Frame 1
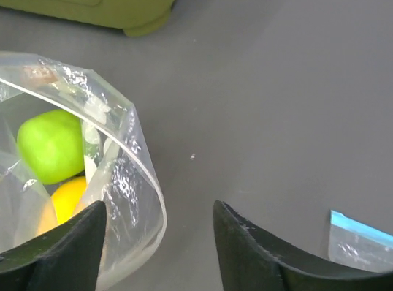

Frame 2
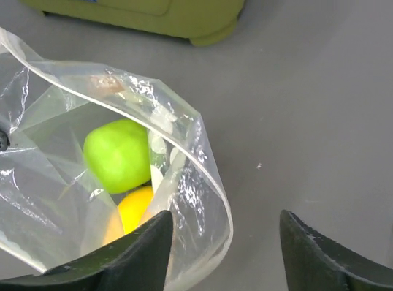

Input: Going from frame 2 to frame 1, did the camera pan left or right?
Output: right
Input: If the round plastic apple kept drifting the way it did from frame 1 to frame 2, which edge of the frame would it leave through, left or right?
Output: right
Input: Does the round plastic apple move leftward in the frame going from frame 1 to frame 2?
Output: no
